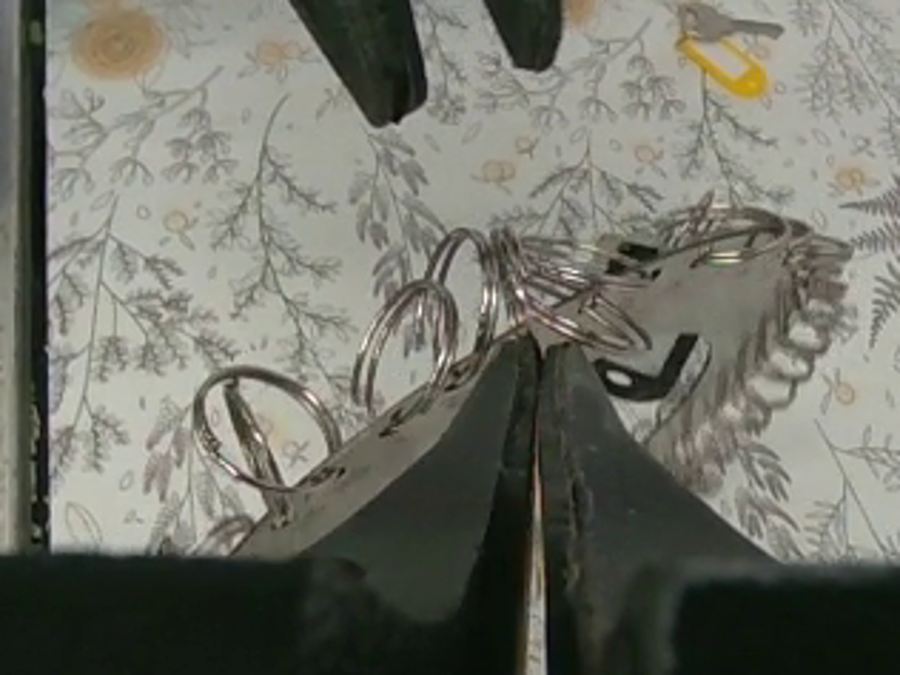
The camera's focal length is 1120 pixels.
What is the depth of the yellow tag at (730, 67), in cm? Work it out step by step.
True size ≈ 4.2 cm
Edge pixels: (694, 40), (765, 93)
Size in pixels = √((765 - 694)² + (93 - 40)²) = 89 px
Distance from the camera = focal length × true size / size in pixels = 1120 × 4.2 / 89 = 52.9 cm
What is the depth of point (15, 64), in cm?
47.4
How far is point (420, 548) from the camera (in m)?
0.081
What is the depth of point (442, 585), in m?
0.072
